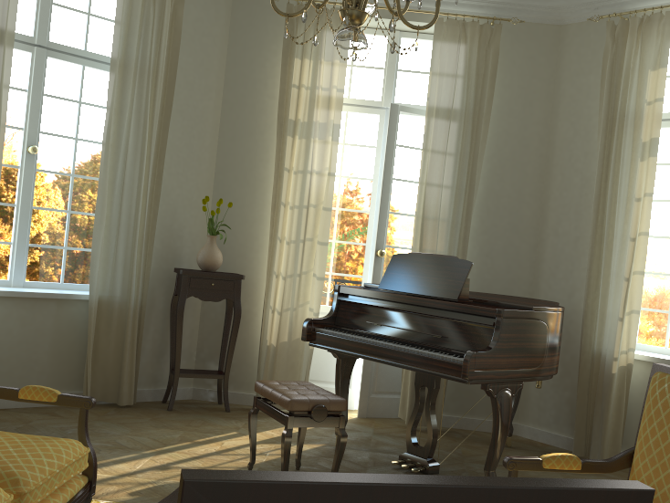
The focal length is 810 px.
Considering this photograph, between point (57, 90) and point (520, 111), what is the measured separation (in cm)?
374

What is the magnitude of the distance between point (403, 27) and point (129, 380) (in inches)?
148

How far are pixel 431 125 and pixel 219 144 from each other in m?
1.82

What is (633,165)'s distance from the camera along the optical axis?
595cm

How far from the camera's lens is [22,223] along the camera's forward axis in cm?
630

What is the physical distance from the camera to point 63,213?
6527 mm

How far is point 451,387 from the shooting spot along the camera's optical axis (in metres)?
6.83

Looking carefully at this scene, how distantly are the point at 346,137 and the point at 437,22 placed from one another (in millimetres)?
1275

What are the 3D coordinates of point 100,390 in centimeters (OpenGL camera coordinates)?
(-182, -108, -638)

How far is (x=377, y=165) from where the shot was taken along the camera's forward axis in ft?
23.6

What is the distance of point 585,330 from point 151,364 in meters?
3.51

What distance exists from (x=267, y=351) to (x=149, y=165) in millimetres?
1768

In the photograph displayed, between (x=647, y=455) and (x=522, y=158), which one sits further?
(x=522, y=158)

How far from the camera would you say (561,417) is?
6.46 meters

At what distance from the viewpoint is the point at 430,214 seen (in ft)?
21.8

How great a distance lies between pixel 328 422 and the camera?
4544 millimetres

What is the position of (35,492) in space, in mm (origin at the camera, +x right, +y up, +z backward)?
(-982, -792, -2699)

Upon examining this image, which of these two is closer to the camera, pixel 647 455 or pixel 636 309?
pixel 647 455

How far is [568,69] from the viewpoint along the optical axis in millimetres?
6693

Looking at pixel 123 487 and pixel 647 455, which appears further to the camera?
pixel 123 487

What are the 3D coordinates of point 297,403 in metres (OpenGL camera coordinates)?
(-0.21, -0.83, -4.44)

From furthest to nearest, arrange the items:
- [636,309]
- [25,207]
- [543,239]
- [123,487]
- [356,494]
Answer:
[543,239], [25,207], [636,309], [123,487], [356,494]

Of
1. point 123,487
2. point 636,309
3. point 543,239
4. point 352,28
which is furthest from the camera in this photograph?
point 543,239
